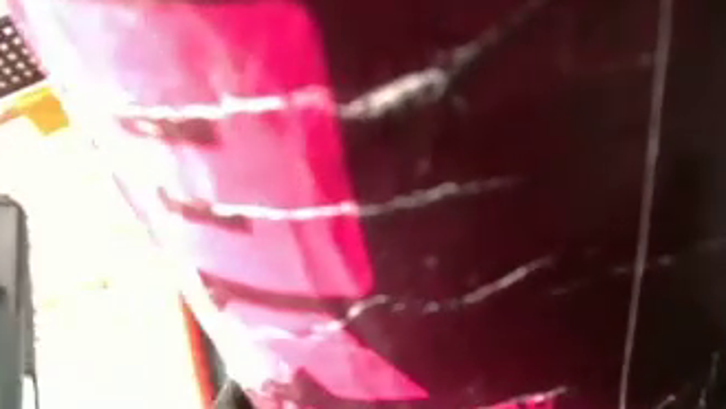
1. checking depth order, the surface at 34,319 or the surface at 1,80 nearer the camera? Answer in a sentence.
The closer one is the surface at 34,319.
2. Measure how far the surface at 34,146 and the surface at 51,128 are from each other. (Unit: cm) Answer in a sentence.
It's about 2.1cm.
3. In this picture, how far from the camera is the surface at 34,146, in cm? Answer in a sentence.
It's 62.5cm away.
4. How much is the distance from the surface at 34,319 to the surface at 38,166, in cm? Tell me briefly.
Somewhere around 16.1cm.
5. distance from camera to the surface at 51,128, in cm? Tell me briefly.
Roughly 63.6cm from the viewpoint.
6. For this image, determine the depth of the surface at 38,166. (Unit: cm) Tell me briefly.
About 60.6cm.
